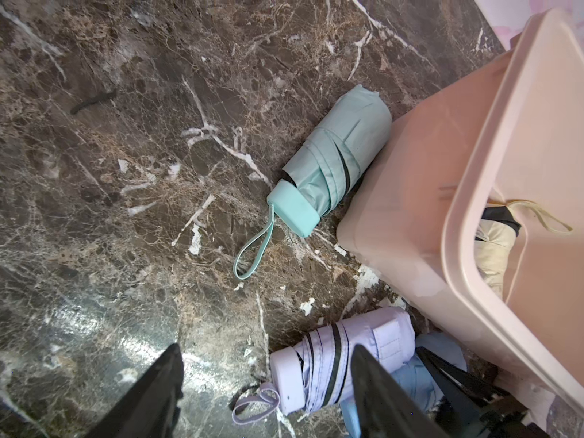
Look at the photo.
Operator: depth of the mint umbrella at (337, 152)
Reply in plain English.
Robot: It's roughly 9.5 in from the lens.
Operator: depth of point (398, 300)
Reply in plain English.
Robot: It's roughly 13.0 in from the lens.
Operator: depth of point (334, 77)
Reply in plain English.
Robot: It's roughly 11.3 in from the lens.
Operator: depth of point (270, 42)
Reply in plain English.
Robot: It's roughly 9.9 in from the lens.
Operator: depth of point (526, 384)
Reply in plain English.
Robot: It's roughly 14.9 in from the lens.
Operator: depth of point (550, 116)
Reply in plain English.
Robot: It's roughly 9.5 in from the lens.
